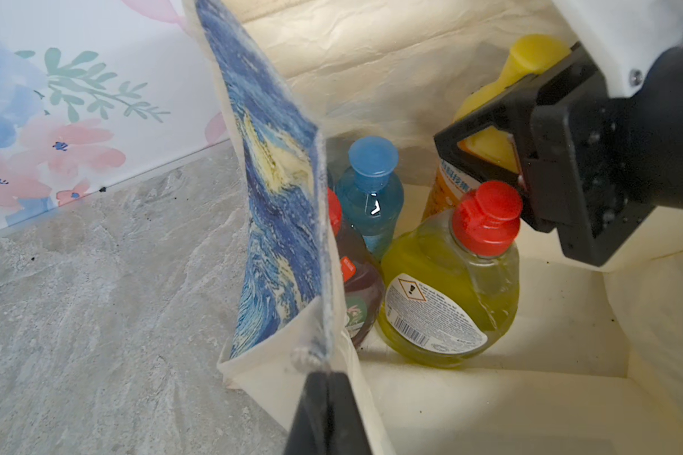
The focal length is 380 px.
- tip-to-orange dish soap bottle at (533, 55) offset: 9.7 cm right, then 5.4 cm up, then 12.1 cm forward.
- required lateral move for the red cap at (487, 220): Right.
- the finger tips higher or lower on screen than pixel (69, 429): Higher.
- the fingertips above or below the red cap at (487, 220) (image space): Below.
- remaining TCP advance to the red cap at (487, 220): 8.5 cm.
